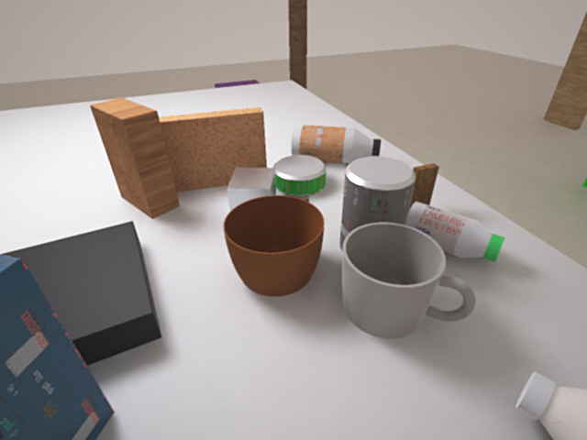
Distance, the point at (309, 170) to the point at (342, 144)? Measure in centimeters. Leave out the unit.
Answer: 9.9
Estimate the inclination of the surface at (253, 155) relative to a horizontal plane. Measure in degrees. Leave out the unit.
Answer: 90
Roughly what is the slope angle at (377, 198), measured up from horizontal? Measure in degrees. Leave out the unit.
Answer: 90
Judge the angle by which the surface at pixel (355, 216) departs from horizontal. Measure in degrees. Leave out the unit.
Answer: 90
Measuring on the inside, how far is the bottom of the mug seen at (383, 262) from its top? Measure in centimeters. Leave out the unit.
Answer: 6.9
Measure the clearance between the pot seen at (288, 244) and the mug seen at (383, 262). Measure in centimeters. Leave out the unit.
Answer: 2.6
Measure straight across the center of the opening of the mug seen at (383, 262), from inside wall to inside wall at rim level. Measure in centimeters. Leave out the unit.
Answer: 8.6
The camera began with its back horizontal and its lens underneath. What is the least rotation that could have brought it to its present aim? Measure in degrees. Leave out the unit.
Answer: 55
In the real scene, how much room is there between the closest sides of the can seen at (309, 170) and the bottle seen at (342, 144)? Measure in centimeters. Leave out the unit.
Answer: 2.6
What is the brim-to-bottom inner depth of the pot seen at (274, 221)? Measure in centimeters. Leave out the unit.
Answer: 6.7
